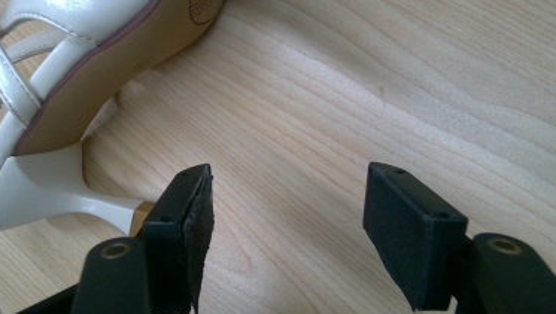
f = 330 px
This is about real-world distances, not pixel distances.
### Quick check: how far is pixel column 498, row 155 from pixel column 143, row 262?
Measured in 3D, the distance from pixel column 498, row 155 to pixel column 143, row 262 is 5.9 inches.

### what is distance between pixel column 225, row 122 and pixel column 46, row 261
Pixel column 46, row 261 lies at a distance from pixel column 225, row 122 of about 4.6 inches.

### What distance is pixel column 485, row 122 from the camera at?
The camera's distance to pixel column 485, row 122 comes out to 5.8 inches.

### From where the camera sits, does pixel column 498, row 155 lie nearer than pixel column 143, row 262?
No

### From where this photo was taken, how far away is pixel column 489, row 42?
Pixel column 489, row 42 appears at a camera distance of 6.0 inches.

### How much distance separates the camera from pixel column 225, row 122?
The distance between the lens and pixel column 225, row 122 is 6.3 inches.

